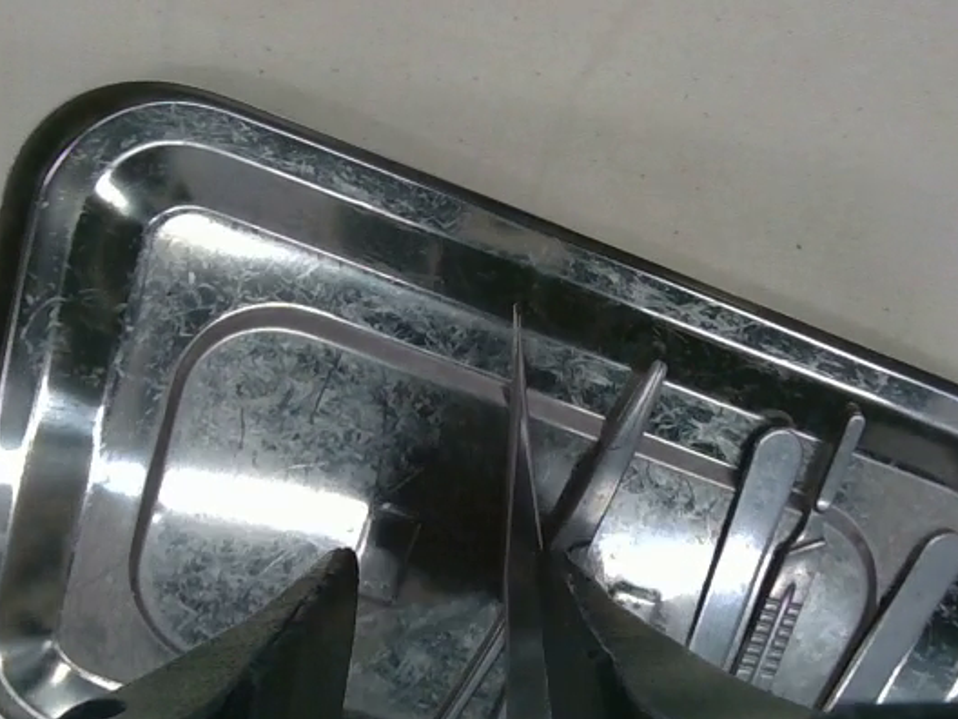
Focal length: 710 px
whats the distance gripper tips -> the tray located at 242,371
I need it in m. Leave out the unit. 0.062
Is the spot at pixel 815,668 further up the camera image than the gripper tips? no
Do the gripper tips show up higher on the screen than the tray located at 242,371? no
